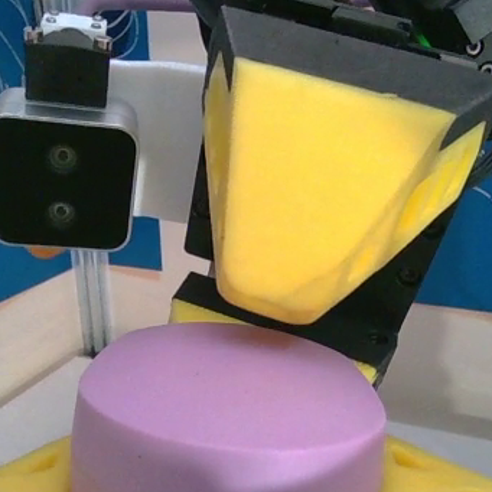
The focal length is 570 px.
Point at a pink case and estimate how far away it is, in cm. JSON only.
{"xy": [228, 455], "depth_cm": 5.4}
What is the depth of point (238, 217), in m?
0.08
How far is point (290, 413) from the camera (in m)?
0.06
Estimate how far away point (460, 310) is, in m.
0.68
